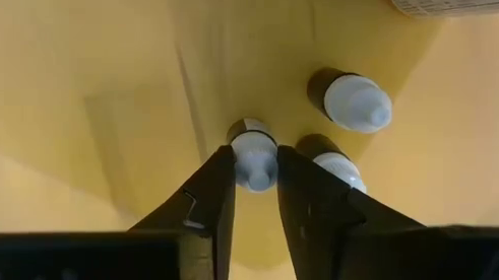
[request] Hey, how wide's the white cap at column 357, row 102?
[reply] 2.1 centimetres
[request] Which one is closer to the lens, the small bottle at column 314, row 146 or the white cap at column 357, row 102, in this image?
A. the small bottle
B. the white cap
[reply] B
